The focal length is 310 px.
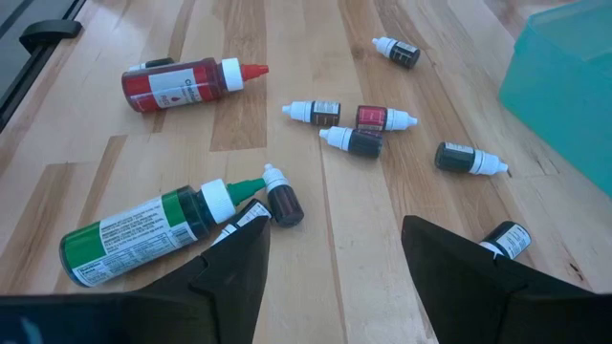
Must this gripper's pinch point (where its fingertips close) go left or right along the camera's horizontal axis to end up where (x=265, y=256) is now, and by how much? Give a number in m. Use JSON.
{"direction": "left", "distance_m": 0.024}

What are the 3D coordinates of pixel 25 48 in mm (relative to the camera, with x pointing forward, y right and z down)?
(344, -314, -140)

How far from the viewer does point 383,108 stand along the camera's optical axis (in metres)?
0.249

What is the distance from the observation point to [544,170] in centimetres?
23.3

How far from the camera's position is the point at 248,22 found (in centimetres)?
35.9

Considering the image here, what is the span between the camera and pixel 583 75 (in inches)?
7.84

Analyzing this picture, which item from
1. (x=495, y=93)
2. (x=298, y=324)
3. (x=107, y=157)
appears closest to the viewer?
(x=298, y=324)

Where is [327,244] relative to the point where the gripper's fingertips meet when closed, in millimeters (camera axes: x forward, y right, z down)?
(95, 3, 27)

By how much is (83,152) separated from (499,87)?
1.209 feet

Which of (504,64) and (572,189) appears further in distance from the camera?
(504,64)

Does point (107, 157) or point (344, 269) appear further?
point (107, 157)

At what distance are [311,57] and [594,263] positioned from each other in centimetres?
27.8

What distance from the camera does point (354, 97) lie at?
282mm

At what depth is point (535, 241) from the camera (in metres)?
0.201

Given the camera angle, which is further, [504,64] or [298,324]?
[504,64]

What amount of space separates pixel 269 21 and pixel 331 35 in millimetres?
78

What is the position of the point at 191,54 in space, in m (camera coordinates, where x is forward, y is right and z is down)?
(0.326, -0.122, -0.126)

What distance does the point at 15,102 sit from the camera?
29.1 cm

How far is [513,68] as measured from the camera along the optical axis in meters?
0.247

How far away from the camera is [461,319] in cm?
7.2

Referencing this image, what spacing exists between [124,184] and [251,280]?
19.7cm

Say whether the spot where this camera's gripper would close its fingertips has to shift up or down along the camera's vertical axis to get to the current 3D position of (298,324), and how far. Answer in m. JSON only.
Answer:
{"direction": "down", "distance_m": 0.067}

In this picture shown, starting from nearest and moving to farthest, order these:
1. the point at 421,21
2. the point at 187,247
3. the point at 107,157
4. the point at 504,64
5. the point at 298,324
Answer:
the point at 298,324 < the point at 187,247 < the point at 107,157 < the point at 504,64 < the point at 421,21

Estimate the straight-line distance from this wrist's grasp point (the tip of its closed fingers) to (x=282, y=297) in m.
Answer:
0.097

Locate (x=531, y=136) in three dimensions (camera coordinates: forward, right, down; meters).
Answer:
(0.252, 0.183, -0.031)

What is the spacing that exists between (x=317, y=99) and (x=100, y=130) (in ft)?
0.627

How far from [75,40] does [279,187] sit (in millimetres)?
322
